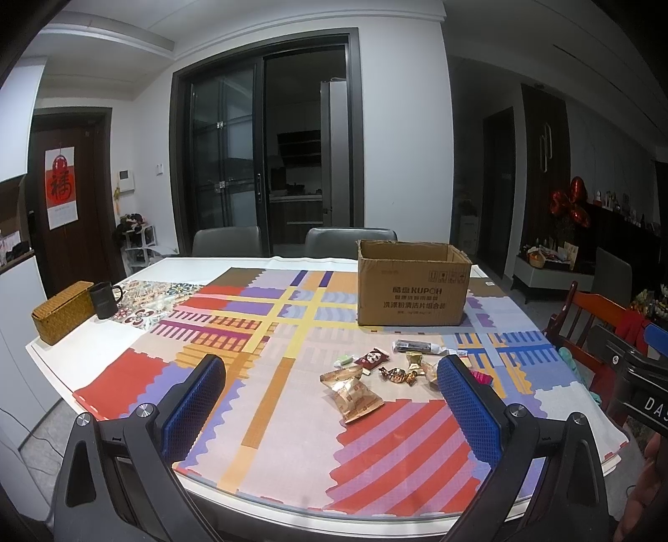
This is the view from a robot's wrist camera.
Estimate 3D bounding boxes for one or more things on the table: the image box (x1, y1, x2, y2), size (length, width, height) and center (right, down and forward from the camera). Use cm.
brown wrapped candy: [320, 365, 384, 424]; [6.8, 6.2, 4.0]; [2.7, 17.0, 33.7] cm
brown wrapped candy: [379, 367, 420, 386]; [6.1, 1.5, 2.0]; [10.1, 16.6, 37.3] cm

